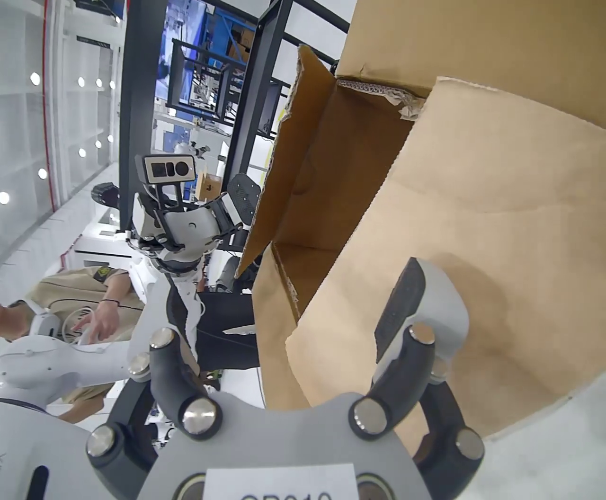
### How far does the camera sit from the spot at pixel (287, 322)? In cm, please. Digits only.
26.8

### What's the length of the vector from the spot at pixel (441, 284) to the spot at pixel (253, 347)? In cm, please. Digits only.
83.8

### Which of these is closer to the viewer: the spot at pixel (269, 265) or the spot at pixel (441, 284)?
spot at pixel (441, 284)

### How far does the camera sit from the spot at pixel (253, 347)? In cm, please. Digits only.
81.5

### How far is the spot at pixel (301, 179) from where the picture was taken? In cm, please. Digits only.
30.9

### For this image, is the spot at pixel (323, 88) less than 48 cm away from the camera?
Yes.

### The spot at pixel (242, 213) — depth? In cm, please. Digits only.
26.8

